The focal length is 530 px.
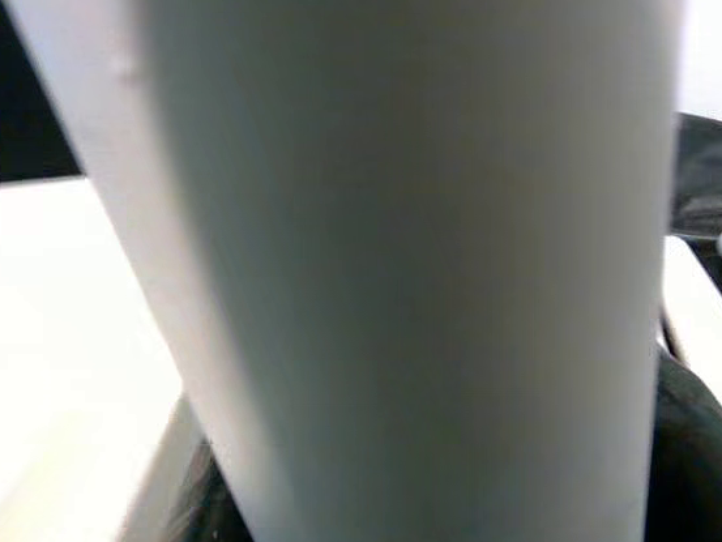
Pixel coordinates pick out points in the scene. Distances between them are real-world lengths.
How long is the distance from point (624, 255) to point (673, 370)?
1.04 inches

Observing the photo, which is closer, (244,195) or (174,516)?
(244,195)

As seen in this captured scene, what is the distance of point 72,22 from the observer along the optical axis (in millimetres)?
43

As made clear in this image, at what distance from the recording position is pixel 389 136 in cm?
4.0

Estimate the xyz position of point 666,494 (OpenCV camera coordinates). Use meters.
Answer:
(0.037, 0.027, 0.063)

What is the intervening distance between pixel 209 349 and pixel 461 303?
1.02 inches

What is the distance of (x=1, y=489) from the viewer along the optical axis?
0.678 feet

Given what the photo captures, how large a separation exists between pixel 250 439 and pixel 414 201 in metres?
0.033

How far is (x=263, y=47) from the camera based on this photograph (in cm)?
3.8

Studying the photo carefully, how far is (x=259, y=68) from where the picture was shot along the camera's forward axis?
3.9 cm

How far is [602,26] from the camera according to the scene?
4.2 centimetres

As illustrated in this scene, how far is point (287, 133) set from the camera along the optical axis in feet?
0.133

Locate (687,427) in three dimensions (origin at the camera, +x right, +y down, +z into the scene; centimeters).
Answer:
(4.0, 1.9, 6.3)

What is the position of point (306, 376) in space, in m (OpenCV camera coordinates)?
(-0.005, 0.010, 0.051)

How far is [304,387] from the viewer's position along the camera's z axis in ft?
0.169

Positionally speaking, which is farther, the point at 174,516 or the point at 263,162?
the point at 174,516

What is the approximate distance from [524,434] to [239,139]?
41 mm

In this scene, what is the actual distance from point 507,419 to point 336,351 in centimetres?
1.9

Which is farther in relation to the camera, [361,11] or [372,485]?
[372,485]

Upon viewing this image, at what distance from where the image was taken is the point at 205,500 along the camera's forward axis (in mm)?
64
